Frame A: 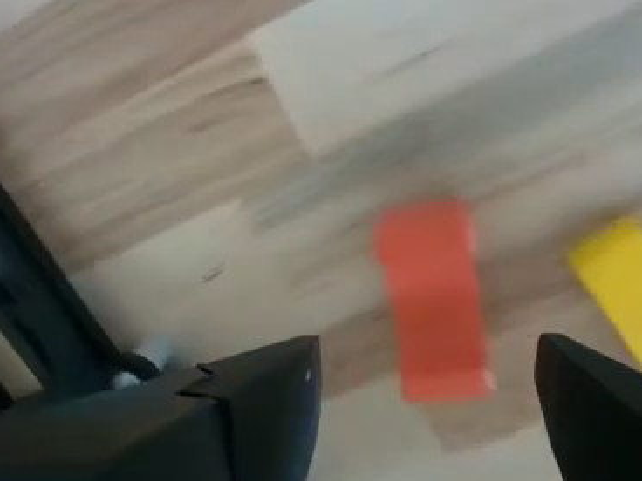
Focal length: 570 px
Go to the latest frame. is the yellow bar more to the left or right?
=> right
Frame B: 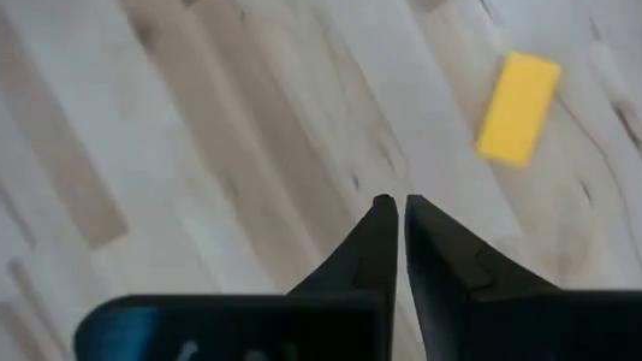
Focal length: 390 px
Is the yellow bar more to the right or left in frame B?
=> right
